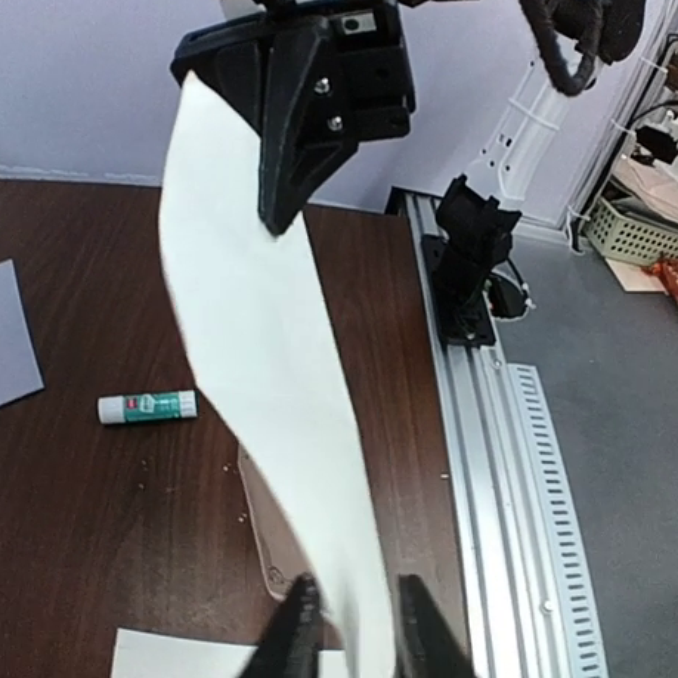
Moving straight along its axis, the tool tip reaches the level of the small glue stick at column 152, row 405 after 0.29 m.
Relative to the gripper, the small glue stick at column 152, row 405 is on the left.
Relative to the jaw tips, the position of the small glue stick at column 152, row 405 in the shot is higher.
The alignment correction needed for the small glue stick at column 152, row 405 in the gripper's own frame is 0.18 m to the left and 0.14 m down.
